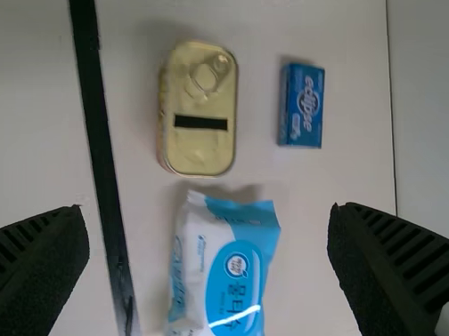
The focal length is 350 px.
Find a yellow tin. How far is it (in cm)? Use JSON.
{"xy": [200, 74], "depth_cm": 26.8}
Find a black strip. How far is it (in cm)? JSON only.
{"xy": [183, 121], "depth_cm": 27.0}
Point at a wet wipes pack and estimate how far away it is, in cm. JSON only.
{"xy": [225, 241], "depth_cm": 28.1}
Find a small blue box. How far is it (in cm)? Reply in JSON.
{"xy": [302, 83], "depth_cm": 31.6}
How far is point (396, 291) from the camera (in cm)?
7.4
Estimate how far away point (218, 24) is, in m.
0.312
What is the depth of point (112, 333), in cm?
29.8
